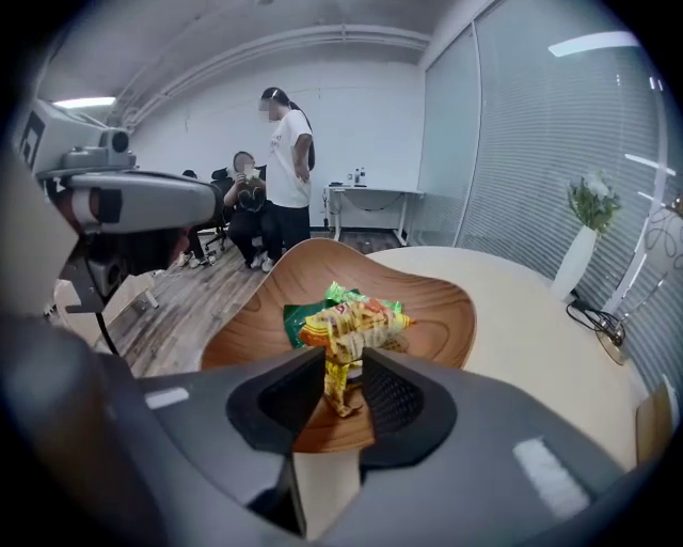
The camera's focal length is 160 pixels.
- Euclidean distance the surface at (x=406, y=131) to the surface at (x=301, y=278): 2.34 m
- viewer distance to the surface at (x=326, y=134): 1.71 m
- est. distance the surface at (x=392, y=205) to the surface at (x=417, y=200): 0.37 m
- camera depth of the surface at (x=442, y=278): 0.32 m
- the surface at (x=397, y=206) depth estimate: 2.13 m
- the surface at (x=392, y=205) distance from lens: 2.13 m
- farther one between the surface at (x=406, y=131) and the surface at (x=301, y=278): the surface at (x=406, y=131)
